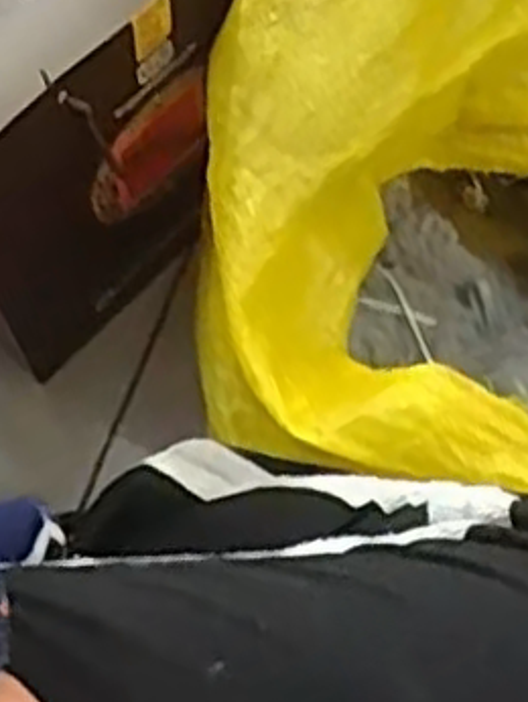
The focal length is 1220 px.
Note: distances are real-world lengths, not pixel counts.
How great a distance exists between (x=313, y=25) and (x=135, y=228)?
226mm

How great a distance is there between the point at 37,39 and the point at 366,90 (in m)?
0.245

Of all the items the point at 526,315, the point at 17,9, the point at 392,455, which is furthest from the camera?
the point at 526,315

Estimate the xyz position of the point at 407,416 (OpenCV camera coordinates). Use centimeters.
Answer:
(6.3, 2.8, 54.5)

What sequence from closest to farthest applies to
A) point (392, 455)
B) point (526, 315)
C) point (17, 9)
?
point (392, 455) < point (17, 9) < point (526, 315)

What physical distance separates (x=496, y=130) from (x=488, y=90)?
0.084 ft

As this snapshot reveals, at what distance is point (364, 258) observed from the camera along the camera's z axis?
65.9cm

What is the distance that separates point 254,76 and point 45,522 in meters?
0.238

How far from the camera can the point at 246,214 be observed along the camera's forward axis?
571 millimetres

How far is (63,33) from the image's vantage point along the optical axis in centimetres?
73.2

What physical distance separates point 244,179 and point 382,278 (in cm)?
16.4

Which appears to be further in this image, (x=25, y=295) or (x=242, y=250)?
(x=25, y=295)

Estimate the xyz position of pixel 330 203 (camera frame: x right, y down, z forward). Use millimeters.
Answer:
(34, -77, 633)

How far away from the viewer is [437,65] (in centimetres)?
60.0

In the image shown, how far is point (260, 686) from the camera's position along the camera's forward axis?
368mm

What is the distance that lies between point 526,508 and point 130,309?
0.437 metres

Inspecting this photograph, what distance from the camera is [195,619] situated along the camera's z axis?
38.4 centimetres

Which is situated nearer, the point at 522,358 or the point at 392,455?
the point at 392,455

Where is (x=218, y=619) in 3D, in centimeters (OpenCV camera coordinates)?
(-1.4, 8.2, 38.5)

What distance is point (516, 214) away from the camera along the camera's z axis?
0.850 metres

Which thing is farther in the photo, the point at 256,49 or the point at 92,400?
the point at 92,400

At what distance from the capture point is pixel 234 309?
562mm

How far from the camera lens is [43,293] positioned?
2.473 ft
